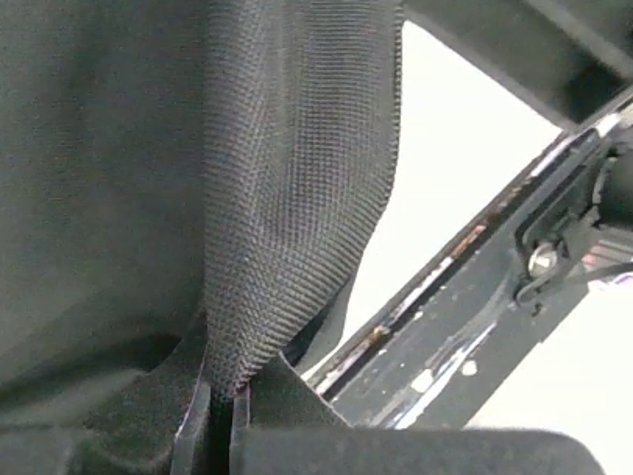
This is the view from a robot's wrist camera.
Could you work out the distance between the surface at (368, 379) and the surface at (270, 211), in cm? 32.0 cm
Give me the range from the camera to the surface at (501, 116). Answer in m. 0.417 m
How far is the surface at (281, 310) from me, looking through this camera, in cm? 10.8 cm
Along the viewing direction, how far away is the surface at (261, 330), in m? 0.103 m
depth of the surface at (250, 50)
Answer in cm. 11.6 cm
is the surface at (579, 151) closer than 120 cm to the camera yes
